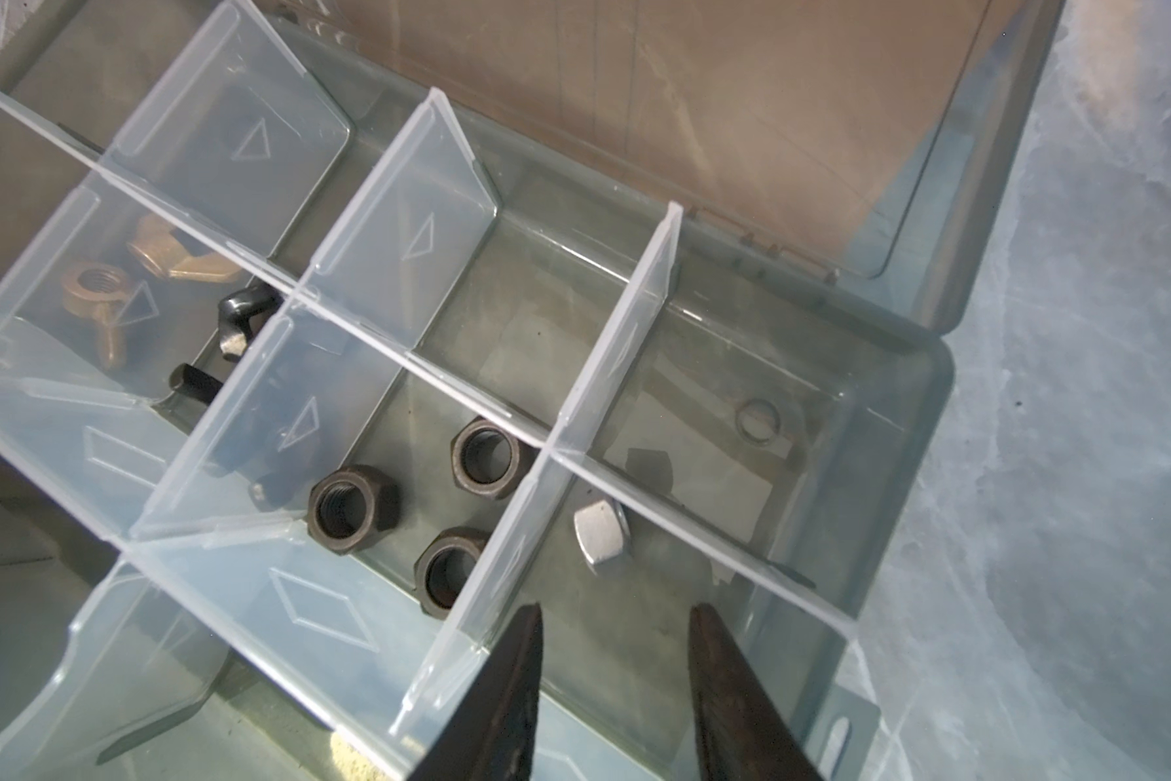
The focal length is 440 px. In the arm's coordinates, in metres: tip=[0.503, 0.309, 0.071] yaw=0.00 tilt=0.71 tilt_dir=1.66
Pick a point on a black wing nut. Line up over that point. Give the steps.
Black wing nut: pixel (242, 314)
Spot straight below the gripper: (621, 580)
Error right in the picture: about -0.132 m
Error up in the picture: about 0.083 m
Picture right, in the arm's axes = (cos(yaw), sin(yaw)) = (cos(0.00), sin(0.00)) = (1.000, 0.000)
Picture up, in the arm's axes = (-sin(yaw), cos(yaw)) = (0.000, 1.000)
Move = error right * picture right + error up * picture up = -0.132 * (1.000, 0.000) + 0.083 * (0.000, 1.000) = (-0.132, 0.083) m
New position = tip + move = (0.503, 0.309) + (-0.132, 0.083) = (0.371, 0.392) m
Length of the move = sqrt((-0.132)^2 + 0.083^2) = 0.156 m
Lined up before the move (within 0.02 m)? 0.156 >= 0.02, so no
